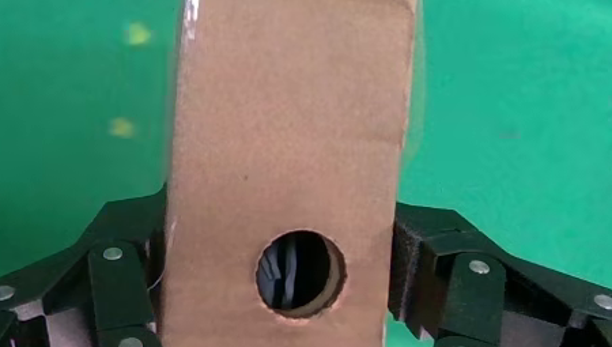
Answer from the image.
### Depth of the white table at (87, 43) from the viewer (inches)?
No white table visible

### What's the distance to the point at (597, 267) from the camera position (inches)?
~17.4 inches

